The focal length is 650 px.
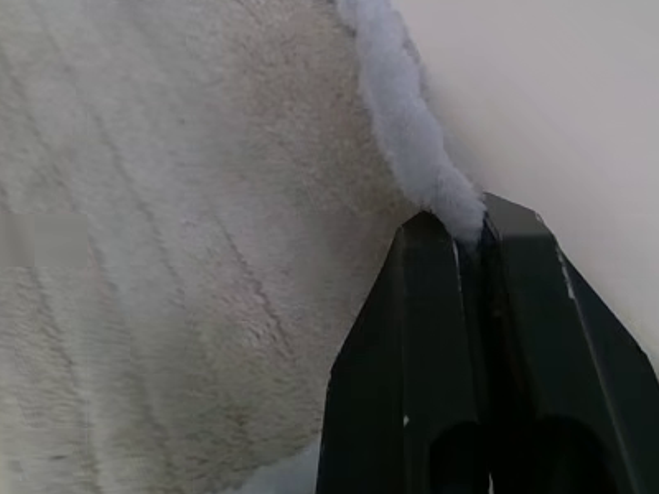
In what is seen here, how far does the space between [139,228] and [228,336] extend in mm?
31

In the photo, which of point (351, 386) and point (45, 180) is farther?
point (45, 180)

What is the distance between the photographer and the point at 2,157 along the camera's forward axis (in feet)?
0.495

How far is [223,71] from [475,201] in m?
0.067

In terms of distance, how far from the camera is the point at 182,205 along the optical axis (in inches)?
4.81

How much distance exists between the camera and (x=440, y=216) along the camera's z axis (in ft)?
0.271

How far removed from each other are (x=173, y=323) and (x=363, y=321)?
52mm

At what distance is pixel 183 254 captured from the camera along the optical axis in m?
0.118

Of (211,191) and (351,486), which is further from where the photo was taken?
(211,191)

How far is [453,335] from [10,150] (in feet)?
0.406

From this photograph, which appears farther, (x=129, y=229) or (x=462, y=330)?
(x=129, y=229)

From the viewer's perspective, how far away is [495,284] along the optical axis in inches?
2.75

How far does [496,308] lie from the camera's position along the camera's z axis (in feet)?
0.222

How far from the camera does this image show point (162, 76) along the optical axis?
135mm

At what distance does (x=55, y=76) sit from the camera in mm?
155

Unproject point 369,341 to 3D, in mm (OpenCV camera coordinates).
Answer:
(4, 10, 68)

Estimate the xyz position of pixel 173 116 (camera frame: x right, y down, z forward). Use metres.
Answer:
(-0.031, -0.026, 0.131)
